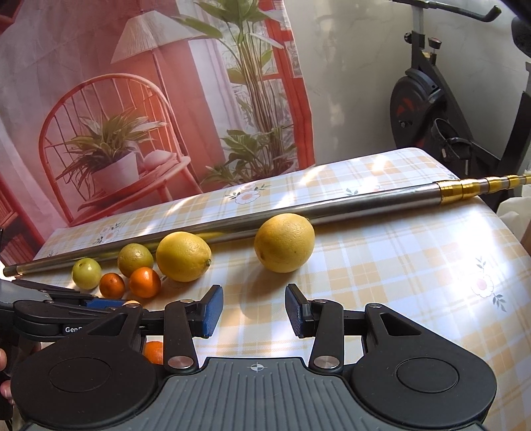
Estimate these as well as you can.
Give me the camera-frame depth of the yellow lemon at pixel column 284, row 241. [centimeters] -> 21.4 cm
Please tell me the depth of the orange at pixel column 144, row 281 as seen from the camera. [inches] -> 9.8 in
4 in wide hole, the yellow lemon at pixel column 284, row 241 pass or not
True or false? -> True
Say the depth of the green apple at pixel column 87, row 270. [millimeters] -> 284 mm
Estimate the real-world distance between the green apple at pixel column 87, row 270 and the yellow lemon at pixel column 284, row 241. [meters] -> 0.270 m
